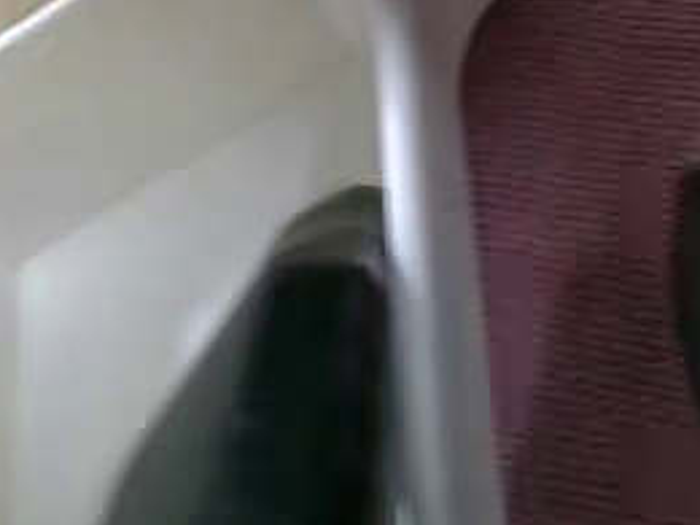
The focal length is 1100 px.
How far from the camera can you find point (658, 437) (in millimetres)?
123

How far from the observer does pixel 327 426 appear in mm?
69

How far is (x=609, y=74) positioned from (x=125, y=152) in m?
0.061

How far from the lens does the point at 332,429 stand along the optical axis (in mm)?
69

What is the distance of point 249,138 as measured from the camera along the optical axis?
5.61 inches

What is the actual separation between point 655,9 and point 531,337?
0.045 meters

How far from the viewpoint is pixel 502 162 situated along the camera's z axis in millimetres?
139

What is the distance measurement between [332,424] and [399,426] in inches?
0.48

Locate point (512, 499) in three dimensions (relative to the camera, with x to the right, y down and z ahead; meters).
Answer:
(0.018, 0.026, 0.127)

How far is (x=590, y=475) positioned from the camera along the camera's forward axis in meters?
0.124

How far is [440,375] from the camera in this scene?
0.083m

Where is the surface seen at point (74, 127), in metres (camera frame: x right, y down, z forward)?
(-0.032, -0.016, 0.130)

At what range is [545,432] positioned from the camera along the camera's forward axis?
5.02 inches

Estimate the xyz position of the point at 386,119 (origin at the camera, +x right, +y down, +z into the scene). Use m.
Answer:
(0.003, -0.012, 0.093)

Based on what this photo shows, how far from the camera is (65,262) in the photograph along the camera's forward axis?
0.146m

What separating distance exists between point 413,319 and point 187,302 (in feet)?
0.210
